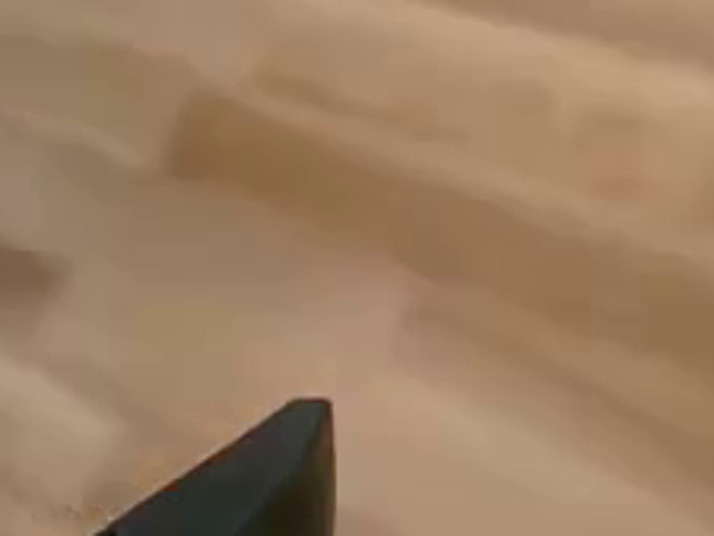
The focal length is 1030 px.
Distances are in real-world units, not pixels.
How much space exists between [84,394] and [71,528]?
48mm

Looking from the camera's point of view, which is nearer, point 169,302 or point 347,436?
point 347,436

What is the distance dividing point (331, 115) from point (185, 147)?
0.201ft

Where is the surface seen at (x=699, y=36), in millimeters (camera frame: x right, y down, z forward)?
(109, -73, 318)

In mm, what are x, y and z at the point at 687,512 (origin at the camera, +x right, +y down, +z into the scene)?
(95, 70, 288)

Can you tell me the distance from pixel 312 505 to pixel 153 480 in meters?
0.29

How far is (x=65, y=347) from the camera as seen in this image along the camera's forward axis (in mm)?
401

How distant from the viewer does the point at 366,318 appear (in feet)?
1.14

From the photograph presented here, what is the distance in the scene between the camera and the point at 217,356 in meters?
0.37

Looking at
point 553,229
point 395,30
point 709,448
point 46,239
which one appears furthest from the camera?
point 46,239

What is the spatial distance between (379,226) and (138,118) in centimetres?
11.7

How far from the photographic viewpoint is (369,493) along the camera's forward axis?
332 millimetres

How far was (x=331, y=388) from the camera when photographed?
34.7 cm

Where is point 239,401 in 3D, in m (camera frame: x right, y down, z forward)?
(-0.039, 0.046, 0.362)

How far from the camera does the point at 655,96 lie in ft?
1.05

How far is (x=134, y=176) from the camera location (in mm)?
404

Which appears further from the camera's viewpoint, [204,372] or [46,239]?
[46,239]

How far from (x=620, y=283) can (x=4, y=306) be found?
0.24 metres

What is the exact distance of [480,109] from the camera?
346 millimetres

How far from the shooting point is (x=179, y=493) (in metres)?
0.08

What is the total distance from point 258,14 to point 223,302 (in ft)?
0.36

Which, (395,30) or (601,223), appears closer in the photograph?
(601,223)

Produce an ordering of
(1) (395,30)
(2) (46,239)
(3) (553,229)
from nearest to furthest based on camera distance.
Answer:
(3) (553,229) < (1) (395,30) < (2) (46,239)
